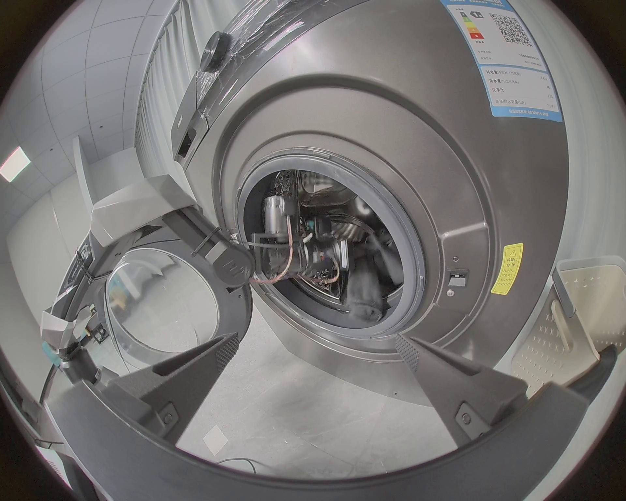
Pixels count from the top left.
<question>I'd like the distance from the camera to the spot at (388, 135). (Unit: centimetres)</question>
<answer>Approx. 11.2 cm</answer>
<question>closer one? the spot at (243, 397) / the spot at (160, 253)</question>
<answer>The spot at (160, 253)</answer>
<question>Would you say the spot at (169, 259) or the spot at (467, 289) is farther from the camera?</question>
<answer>The spot at (169, 259)</answer>
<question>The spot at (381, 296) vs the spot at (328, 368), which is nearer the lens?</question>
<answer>The spot at (381, 296)</answer>
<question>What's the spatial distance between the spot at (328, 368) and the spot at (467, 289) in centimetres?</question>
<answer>Approx. 47.8 cm</answer>
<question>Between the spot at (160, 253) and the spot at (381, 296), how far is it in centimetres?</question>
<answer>Approx. 46.0 cm</answer>
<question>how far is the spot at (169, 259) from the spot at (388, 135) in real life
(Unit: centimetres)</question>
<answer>Approx. 42.0 cm</answer>
